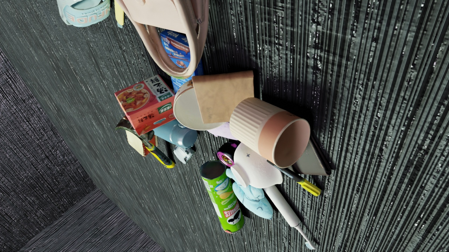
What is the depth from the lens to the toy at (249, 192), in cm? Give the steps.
Opposite edges: (227, 168), (271, 219)
Physical size across the view ~ 15.8 cm
Apparent size = sqrt((271 - 227)**2 + (219 - 168)**2) = 67 px
Focal length ~ 320 px
Distance = focal length * physical size / apparent size = 320 * 15.8 / 67 = 75.5 cm
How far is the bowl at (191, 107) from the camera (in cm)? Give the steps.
Opposite edges: (183, 84), (215, 127)
Physical size across the view ~ 10.3 cm
Apparent size = sqrt((215 - 183)**2 + (127 - 84)**2) = 54 px
Distance = focal length * physical size / apparent size = 320 * 10.3 / 54 = 61.0 cm
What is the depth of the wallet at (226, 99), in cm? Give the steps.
Opposite edges: (195, 93), (254, 93)
Physical size across the view ~ 10.3 cm
Apparent size = 254 - 195 = 59 px
Distance = focal length * physical size / apparent size = 320 * 10.3 / 59 = 55.9 cm
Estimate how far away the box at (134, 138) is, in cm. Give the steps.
Opposite edges: (124, 116), (157, 145)
Physical size across the view ~ 14.1 cm
Apparent size = sqrt((157 - 124)**2 + (145 - 116)**2) = 44 px
Distance = focal length * physical size / apparent size = 320 * 14.1 / 44 = 102.5 cm
